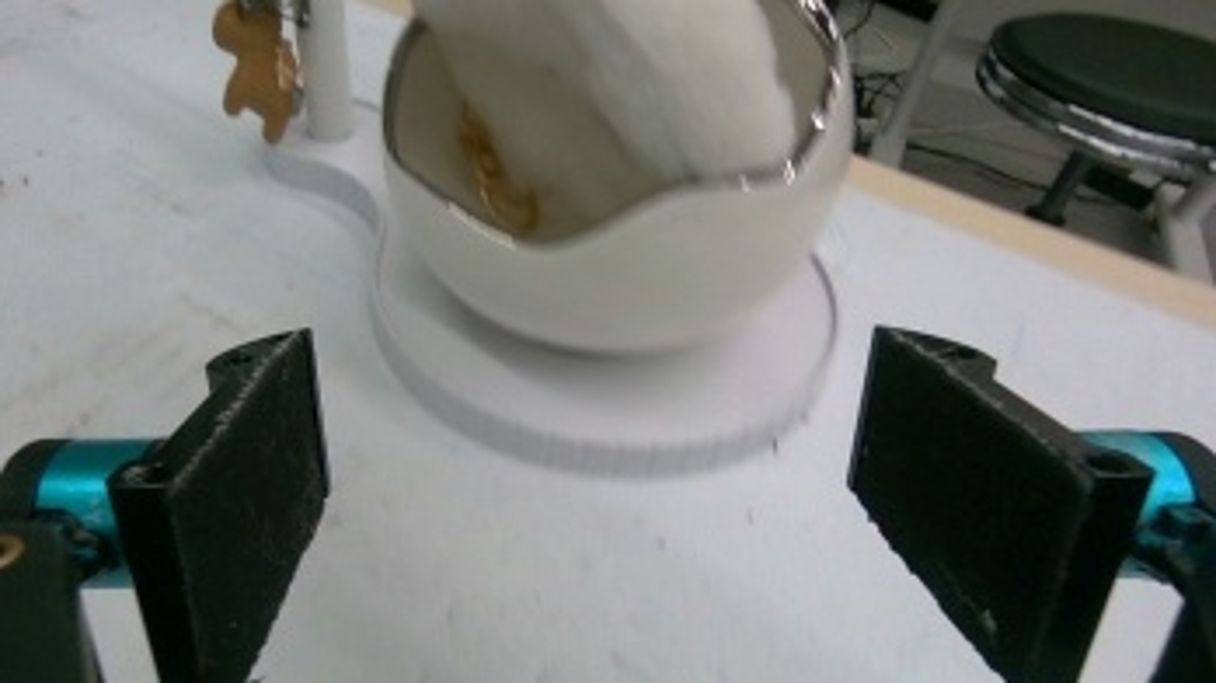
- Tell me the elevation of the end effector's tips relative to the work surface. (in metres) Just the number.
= 0.090
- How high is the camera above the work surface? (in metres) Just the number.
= 0.177
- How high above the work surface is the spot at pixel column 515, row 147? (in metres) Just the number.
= 0.046
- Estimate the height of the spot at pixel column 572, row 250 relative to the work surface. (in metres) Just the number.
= 0.072
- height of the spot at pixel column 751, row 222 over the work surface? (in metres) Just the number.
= 0.080
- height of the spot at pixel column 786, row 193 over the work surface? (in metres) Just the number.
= 0.085
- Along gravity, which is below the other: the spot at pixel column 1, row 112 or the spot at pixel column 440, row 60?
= spot at pixel column 1, row 112
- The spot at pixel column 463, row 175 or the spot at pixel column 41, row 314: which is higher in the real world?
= spot at pixel column 463, row 175
